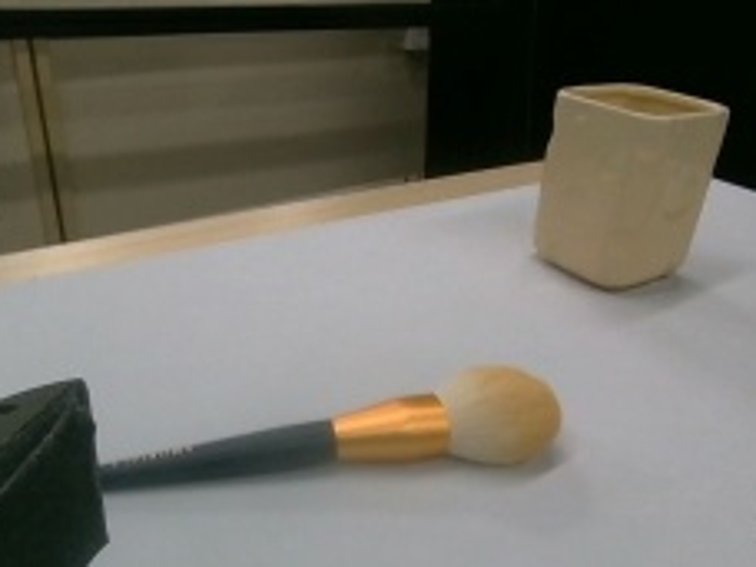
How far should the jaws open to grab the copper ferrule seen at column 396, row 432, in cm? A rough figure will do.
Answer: 2
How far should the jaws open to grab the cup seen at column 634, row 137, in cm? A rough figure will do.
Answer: 10
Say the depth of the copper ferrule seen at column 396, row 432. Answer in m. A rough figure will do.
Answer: 0.29
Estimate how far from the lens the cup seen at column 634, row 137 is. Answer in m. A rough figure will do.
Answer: 0.40
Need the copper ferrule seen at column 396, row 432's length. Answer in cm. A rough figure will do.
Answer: 5
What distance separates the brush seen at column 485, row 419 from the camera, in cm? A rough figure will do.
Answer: 29
